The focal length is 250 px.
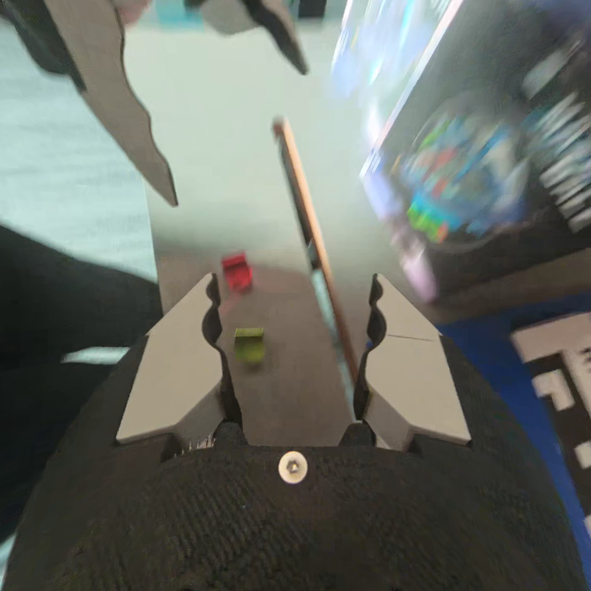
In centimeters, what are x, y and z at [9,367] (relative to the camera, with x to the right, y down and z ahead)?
(-34.1, 8.6, 29.6)

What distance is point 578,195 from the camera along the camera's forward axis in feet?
0.47

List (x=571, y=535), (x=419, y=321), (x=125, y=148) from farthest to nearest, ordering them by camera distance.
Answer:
(x=125, y=148)
(x=419, y=321)
(x=571, y=535)

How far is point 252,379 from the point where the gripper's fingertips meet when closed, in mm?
142

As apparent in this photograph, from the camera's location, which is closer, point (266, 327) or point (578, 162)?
point (578, 162)

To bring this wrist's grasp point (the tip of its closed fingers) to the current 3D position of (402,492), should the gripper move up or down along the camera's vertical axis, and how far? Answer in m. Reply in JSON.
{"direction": "down", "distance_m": 0.050}

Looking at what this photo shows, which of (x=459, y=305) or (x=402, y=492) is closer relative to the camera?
(x=402, y=492)

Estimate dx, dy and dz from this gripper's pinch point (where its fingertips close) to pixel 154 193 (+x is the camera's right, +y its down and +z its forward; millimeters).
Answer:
(-158, -101, 126)

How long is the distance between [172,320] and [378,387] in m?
0.08

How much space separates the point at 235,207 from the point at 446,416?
0.28 metres

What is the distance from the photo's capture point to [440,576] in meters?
0.04

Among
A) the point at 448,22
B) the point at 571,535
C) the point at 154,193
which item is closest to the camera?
the point at 571,535

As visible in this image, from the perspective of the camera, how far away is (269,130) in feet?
1.04

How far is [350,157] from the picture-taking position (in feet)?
1.06

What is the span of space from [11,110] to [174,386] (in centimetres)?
174.1

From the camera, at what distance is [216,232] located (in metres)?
0.28

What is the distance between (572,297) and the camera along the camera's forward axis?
1.046ft

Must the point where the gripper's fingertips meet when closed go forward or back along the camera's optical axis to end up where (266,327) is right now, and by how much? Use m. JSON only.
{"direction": "forward", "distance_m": 0.108}

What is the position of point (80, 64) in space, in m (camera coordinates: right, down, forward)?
(-0.098, -0.105, 0.113)

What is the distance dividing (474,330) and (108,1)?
378 millimetres

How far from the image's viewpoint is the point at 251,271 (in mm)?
271

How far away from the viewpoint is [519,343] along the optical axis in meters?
0.29

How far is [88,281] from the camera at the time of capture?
0.41 meters

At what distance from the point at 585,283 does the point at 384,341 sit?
16.96 inches

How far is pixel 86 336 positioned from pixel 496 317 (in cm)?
59.1

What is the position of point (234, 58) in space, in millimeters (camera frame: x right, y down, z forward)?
(-83, -321, 336)

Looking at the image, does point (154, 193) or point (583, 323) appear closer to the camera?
point (154, 193)
